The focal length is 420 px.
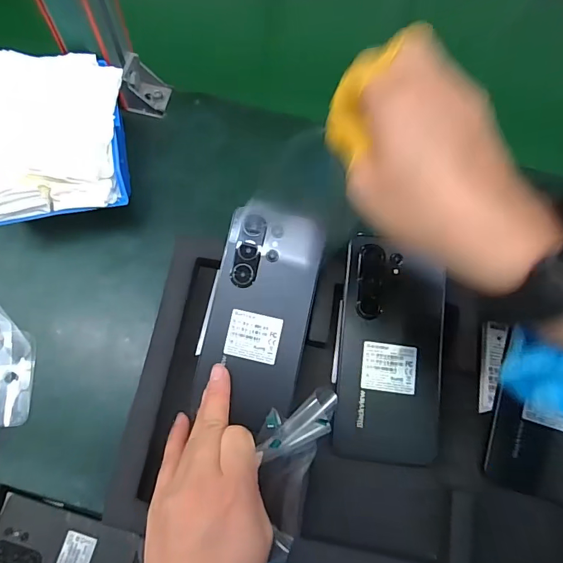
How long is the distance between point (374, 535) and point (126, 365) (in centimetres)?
22.4

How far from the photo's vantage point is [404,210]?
0.652ft

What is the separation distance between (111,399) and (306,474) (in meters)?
0.165

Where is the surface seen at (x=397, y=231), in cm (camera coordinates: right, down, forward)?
(5.6, -2.5, 20.7)

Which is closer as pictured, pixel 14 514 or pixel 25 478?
pixel 25 478

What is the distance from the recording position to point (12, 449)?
1.016 ft

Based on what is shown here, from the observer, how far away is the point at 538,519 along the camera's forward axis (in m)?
0.330

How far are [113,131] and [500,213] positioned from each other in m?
0.290

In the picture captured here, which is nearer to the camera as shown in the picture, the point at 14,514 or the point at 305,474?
the point at 305,474

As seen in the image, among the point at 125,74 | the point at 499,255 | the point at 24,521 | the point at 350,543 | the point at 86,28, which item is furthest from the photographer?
the point at 24,521

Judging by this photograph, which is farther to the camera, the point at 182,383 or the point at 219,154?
the point at 219,154

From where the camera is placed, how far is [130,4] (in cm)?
114.8

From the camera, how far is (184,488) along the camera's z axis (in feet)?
0.849

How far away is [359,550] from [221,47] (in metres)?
1.470

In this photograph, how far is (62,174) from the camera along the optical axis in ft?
1.030

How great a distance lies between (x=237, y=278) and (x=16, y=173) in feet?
0.627

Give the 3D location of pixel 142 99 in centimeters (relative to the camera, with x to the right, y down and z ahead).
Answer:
(-14.1, -18.5, 40.6)

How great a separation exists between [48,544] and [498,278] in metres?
0.565

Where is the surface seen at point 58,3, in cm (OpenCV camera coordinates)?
(-17.7, -22.0, 30.9)

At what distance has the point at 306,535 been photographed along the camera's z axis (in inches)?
11.36

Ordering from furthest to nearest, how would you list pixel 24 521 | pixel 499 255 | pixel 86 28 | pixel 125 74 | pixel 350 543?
pixel 24 521, pixel 125 74, pixel 86 28, pixel 350 543, pixel 499 255

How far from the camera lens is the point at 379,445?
1.044ft

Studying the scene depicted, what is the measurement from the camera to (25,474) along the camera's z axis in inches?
12.06
